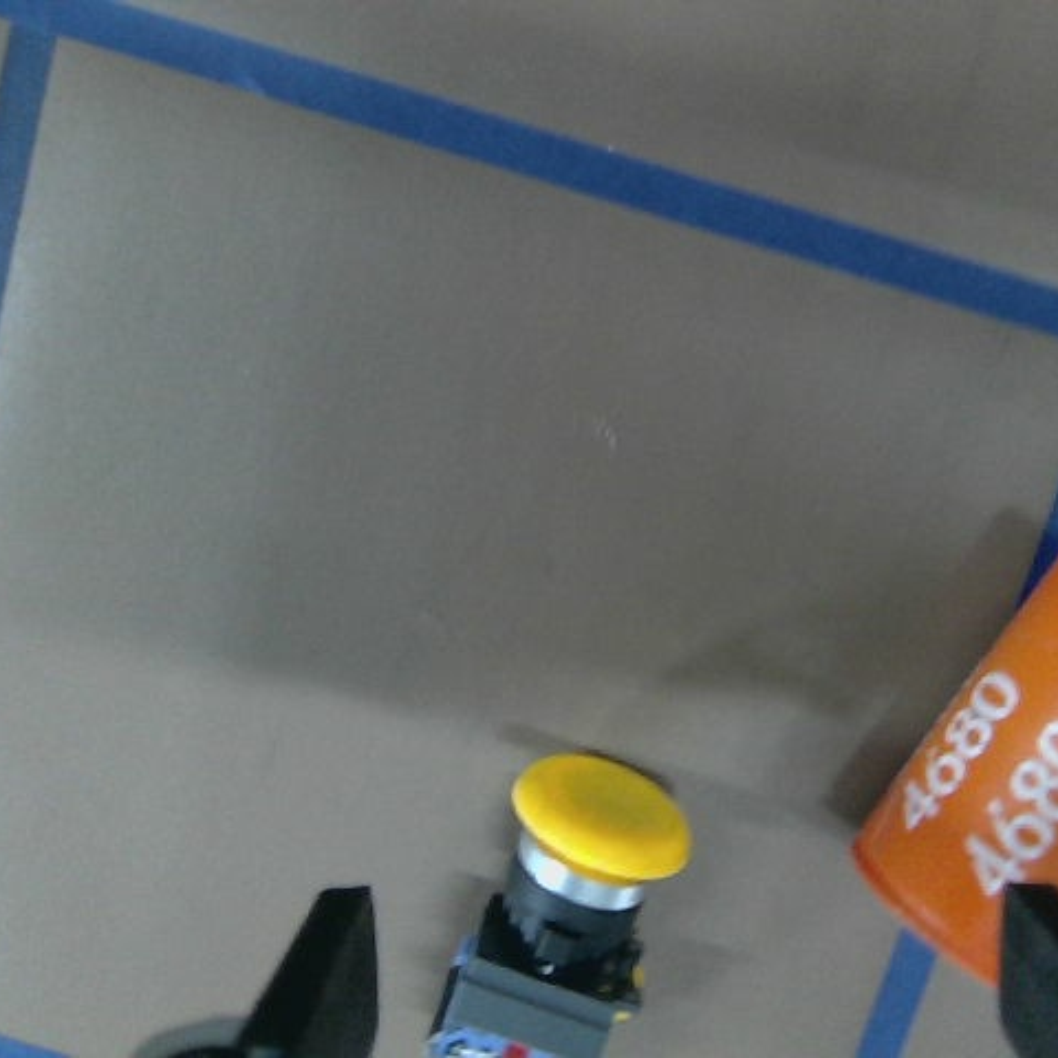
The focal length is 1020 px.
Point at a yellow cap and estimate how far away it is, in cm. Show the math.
Location: (596, 814)
Endpoints: (520, 778), (686, 861)
Size in pixels = sqrt((686 - 520)^2 + (861 - 778)^2) = 186 px
True size: about 3.7 cm
Distance = focal length * true size / size in pixels = 1020 * 3.7 / 186 = 20.3 cm
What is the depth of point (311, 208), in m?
0.21
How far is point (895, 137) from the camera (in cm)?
20.9
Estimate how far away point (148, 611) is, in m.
0.23
